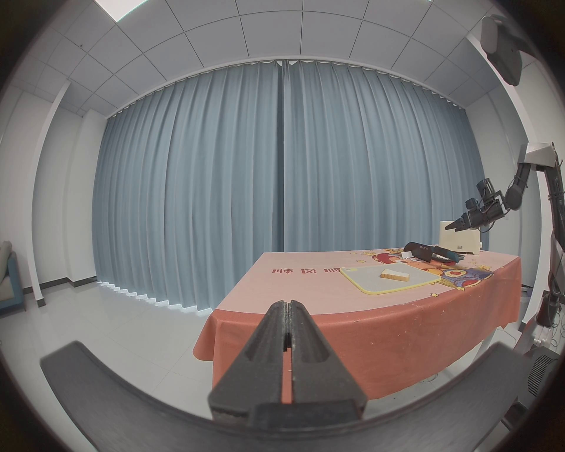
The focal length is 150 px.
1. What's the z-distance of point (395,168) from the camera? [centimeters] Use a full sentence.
The estimated depth of point (395,168) from the camera is 125.4 centimeters.
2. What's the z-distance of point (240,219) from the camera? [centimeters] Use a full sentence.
The estimated depth of point (240,219) from the camera is 132.7 centimeters.
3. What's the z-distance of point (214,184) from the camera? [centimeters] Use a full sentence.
The estimated depth of point (214,184) from the camera is 133.2 centimeters.
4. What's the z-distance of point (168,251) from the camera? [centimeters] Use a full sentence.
The estimated depth of point (168,251) from the camera is 134.5 centimeters.
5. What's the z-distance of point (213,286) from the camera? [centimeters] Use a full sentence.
The estimated depth of point (213,286) from the camera is 133.2 centimeters.
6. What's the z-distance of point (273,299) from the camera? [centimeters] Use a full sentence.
The estimated depth of point (273,299) from the camera is 29.4 centimeters.
